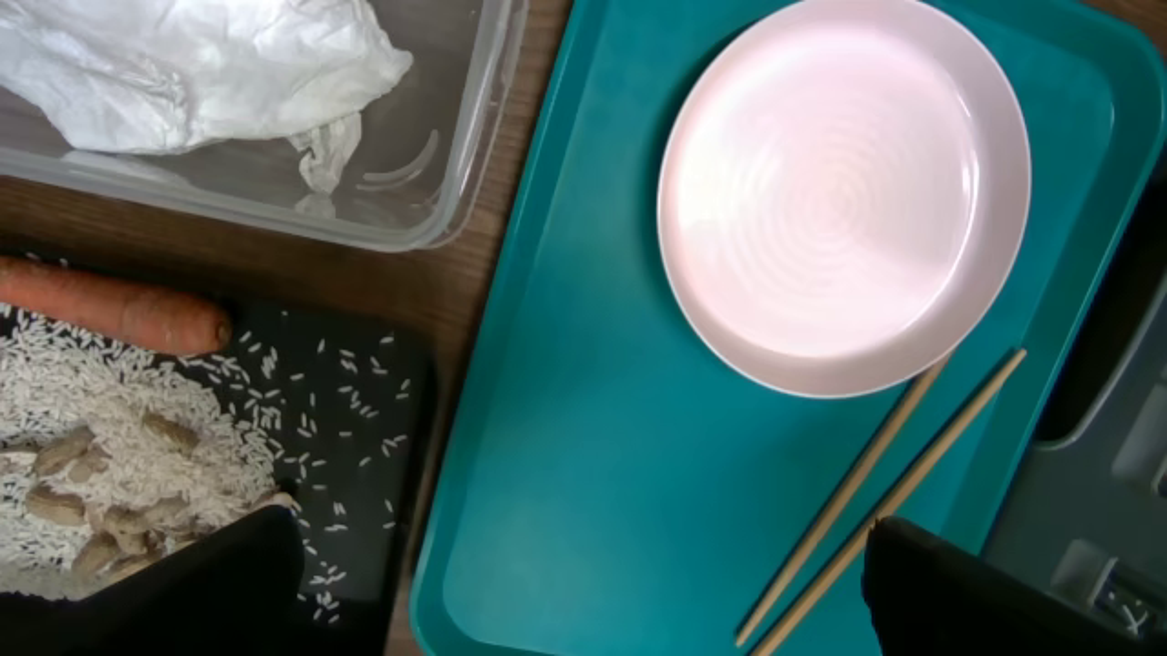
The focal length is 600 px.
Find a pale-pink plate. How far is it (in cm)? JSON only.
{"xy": [843, 192], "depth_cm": 29.2}
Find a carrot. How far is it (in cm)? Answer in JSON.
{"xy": [110, 305], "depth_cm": 24.3}
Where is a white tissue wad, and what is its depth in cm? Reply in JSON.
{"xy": [201, 73], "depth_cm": 21.8}
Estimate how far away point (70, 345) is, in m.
0.26
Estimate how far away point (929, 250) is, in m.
0.30
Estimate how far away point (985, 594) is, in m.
0.07
